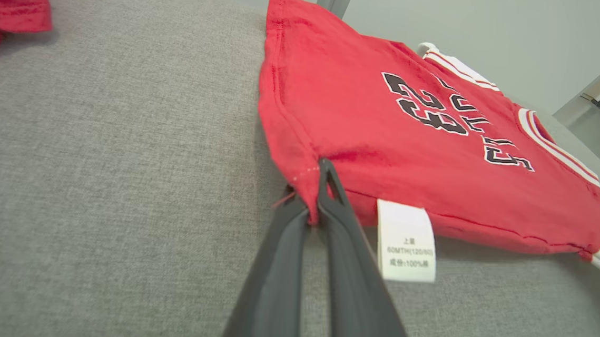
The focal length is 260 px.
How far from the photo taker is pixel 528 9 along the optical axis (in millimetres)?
633

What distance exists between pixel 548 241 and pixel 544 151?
20.9 cm

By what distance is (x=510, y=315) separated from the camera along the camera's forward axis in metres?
0.16

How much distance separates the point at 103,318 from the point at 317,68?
22.4 centimetres

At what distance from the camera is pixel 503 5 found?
0.62m

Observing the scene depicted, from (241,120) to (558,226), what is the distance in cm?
24.8

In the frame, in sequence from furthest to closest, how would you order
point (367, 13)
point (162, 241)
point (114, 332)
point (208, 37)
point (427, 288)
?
1. point (367, 13)
2. point (208, 37)
3. point (427, 288)
4. point (162, 241)
5. point (114, 332)

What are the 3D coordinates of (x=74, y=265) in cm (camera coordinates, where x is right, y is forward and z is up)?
(-9.5, 10.7, -4.1)

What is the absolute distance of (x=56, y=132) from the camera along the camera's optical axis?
0.436ft

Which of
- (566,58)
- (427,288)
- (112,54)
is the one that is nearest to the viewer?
(427,288)

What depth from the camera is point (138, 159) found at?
14.0 cm

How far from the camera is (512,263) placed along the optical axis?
0.614ft

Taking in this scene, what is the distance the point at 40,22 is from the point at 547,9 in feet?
3.40

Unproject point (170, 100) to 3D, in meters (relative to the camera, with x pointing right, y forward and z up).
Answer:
(-0.087, 0.170, 0.046)

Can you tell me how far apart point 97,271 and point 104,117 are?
88mm

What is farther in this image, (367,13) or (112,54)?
(367,13)

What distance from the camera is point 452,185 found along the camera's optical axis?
150 millimetres

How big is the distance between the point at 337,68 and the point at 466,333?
22.9cm

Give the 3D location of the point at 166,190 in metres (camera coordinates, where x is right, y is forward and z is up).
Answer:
(-0.070, 0.136, -0.011)

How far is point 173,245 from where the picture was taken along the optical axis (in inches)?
4.86

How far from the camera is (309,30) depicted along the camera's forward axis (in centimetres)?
27.2

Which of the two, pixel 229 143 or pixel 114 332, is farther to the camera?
pixel 229 143

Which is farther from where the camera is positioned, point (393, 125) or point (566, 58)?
point (566, 58)
